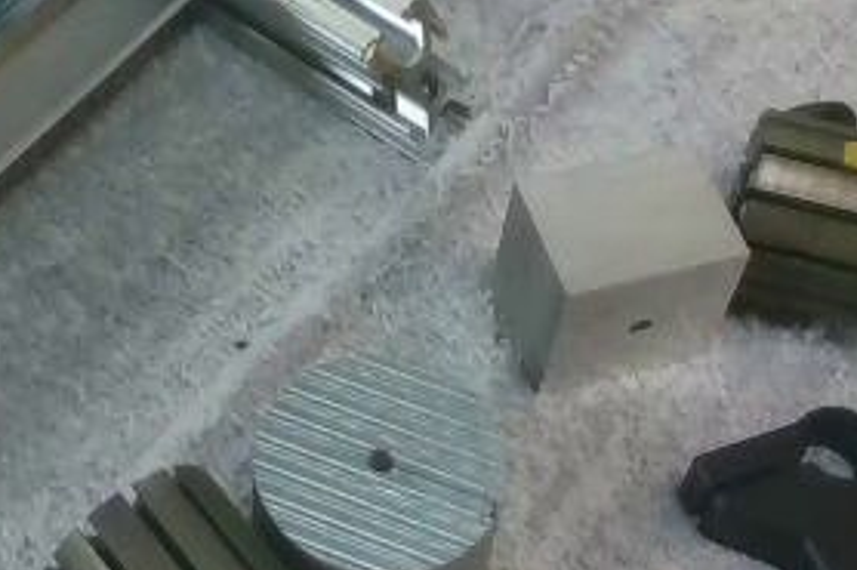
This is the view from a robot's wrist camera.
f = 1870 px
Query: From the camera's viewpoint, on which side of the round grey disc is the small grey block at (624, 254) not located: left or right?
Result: Left
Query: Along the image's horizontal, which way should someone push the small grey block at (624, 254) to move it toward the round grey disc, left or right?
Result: Left
